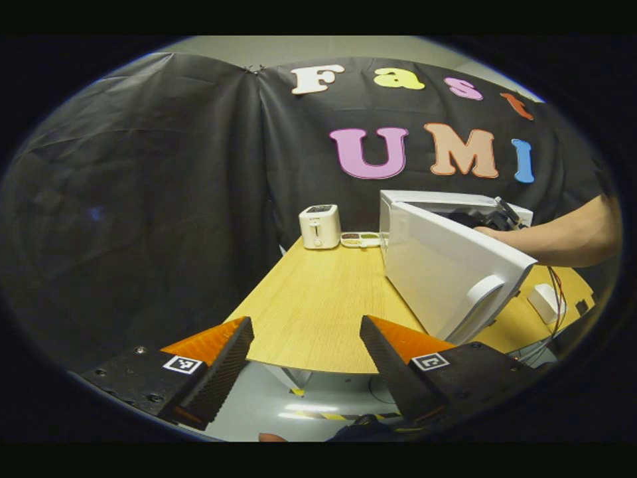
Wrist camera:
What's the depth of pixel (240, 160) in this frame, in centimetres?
about 72.0 centimeters
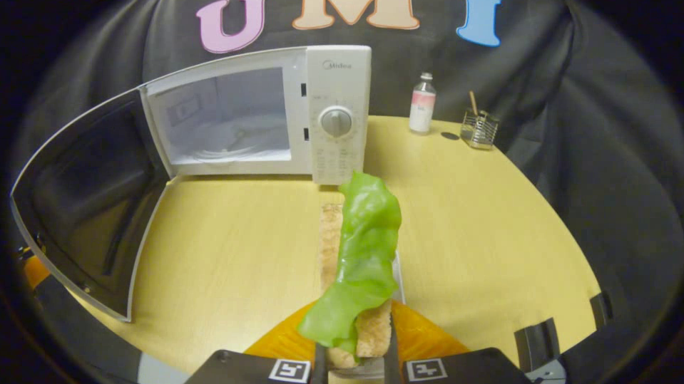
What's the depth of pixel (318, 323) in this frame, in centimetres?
about 8.4 centimeters
